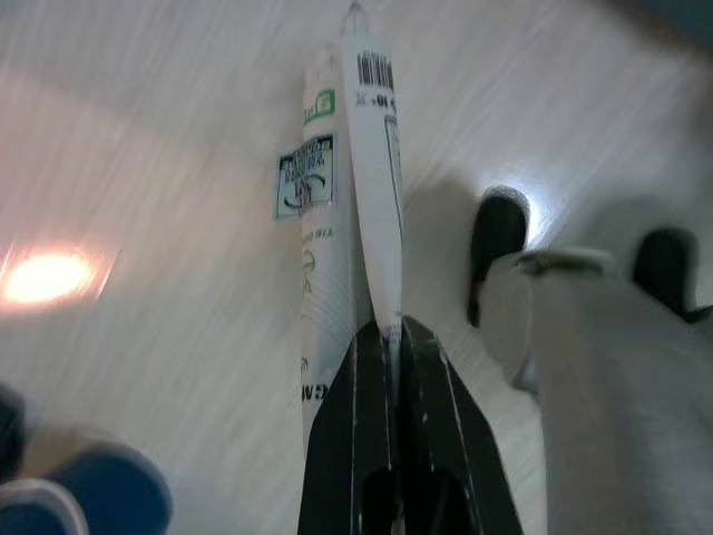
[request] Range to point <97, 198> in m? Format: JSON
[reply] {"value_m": 0.690}
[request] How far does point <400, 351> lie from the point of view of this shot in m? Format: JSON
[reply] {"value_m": 0.092}
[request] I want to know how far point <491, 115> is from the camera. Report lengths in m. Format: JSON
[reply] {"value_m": 0.605}
